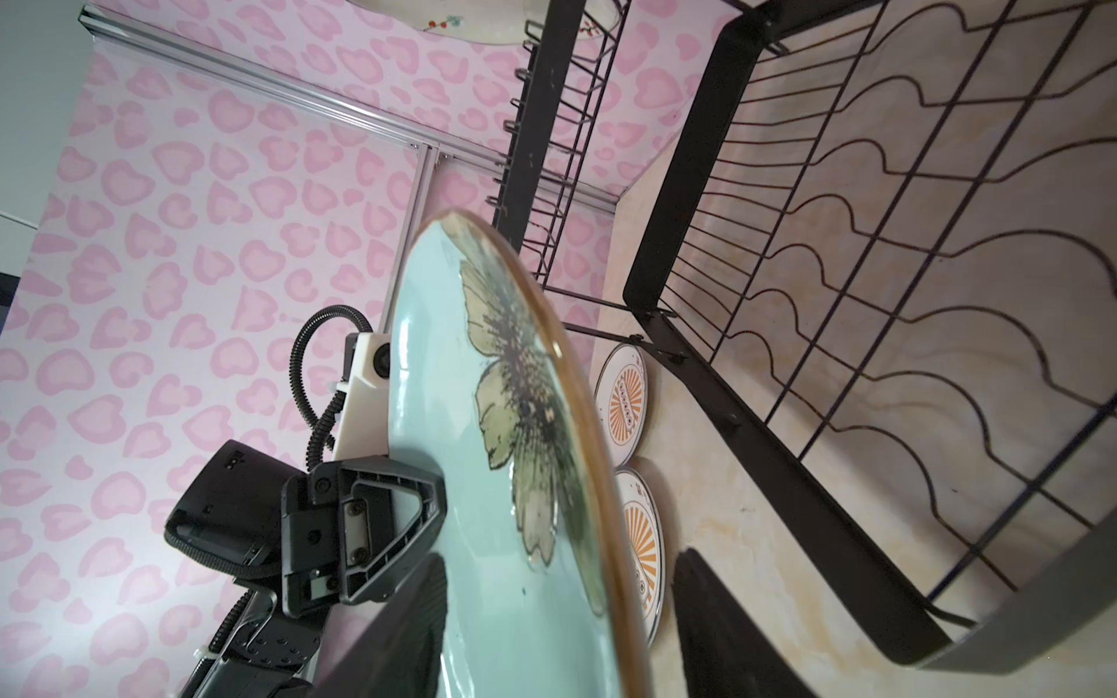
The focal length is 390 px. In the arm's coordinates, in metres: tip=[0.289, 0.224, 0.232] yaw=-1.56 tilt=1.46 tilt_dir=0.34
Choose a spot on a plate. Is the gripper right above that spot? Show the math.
Plate: at (641, 517)
Going straight down, the gripper lands at: (994, 624)
Offset right in the image ≈ -0.317 m
Offset up in the image ≈ 0.161 m
Image right, in the arm's axes = (cos(yaw), sin(yaw)) = (cos(-1.56), sin(-1.56)) = (0.011, -1.000)
Image up, in the arm's axes = (-sin(yaw), cos(yaw)) = (1.000, 0.011)
Move = offset right · image right + offset up · image up = -0.317 · (0.011, -1.000) + 0.161 · (1.000, 0.011) = (0.158, 0.319) m
Goal = tip + move = (0.289, 0.224) + (0.158, 0.319) = (0.447, 0.543) m
Distance to move = √(0.158² + 0.319²) = 0.356 m
Lined up (within 0.02 m)? 0.356 ≥ 0.02, so no
